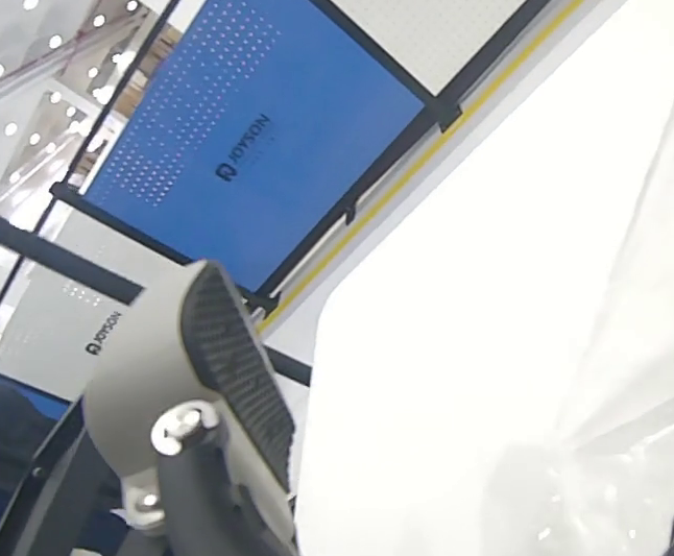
Measure the point at (455, 511) to the point at (240, 102), straight line. (in metres) Leave out the unit.
2.27

State how much farther from the camera the point at (82, 456) is than the point at (455, 511). (in metres) Leave out the unit.
0.23

Which sits further from the lens, the point at (297, 31) or the point at (499, 224)?
point at (297, 31)

Work out how far the point at (353, 54) is from the camera's viewpoint. (in metres) Leave out the unit.
2.12

is the point at (149, 73) further away than 0.99 m from cam
yes

Range to the point at (240, 102), in metres? Leave out the unit.
2.27

Give me the direct distance from the point at (82, 456) to the point at (297, 31). (in metres) Leave out the unit.
1.99

